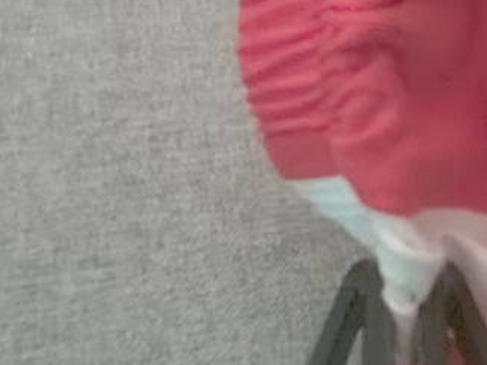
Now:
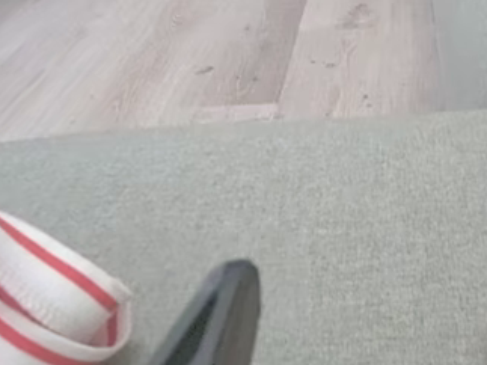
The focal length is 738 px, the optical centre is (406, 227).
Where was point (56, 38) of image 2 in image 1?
out of view
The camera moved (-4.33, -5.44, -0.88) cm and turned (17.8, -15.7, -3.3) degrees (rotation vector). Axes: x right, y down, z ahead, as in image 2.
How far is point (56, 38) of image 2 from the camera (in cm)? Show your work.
Same point in image 1: out of view, so can't triangulate
Estimated depth ≈ 146.1 cm
